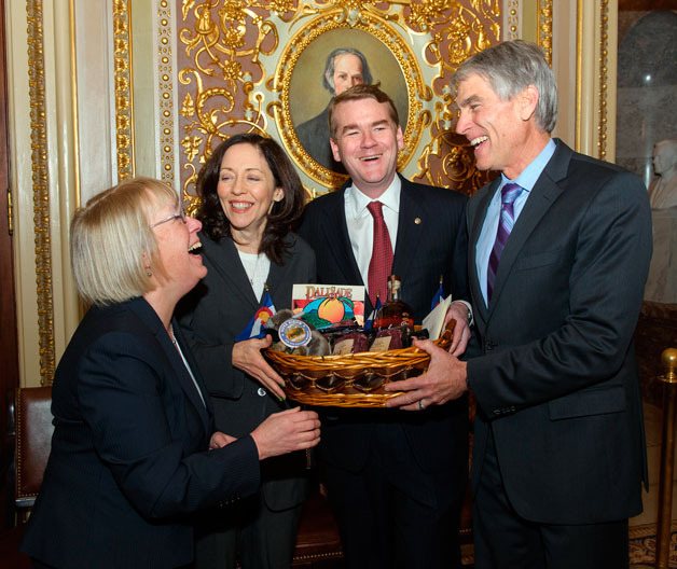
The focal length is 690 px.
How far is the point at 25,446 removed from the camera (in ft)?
10.1

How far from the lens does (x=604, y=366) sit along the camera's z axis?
1935 mm

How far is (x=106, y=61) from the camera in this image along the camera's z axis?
3.68 meters

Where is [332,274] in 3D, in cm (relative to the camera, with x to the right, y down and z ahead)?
(-2, -4, 267)

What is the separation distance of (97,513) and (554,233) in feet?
4.72

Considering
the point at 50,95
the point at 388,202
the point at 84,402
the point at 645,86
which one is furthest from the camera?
the point at 645,86

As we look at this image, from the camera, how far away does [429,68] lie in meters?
4.10

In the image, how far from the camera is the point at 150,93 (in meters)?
3.78

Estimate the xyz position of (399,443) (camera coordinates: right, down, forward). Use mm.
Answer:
(218, 568, 2471)

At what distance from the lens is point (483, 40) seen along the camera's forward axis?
4156mm

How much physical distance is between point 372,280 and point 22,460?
180 cm

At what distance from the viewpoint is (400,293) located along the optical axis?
233 cm

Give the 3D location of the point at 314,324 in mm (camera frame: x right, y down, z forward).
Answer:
(-75, 124, 2125)

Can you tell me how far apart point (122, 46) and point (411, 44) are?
1.63 metres

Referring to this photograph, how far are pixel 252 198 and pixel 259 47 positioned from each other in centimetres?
169

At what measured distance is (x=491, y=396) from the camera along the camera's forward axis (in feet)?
6.75

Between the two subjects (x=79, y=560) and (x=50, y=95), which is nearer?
(x=79, y=560)

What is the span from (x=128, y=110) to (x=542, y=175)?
2.47 m

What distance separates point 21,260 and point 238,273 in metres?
1.82

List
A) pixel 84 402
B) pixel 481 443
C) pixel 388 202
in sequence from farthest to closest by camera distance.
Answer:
pixel 388 202, pixel 481 443, pixel 84 402

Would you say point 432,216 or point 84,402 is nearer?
point 84,402

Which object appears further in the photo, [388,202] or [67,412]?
[388,202]

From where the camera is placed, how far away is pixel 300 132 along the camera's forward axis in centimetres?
396
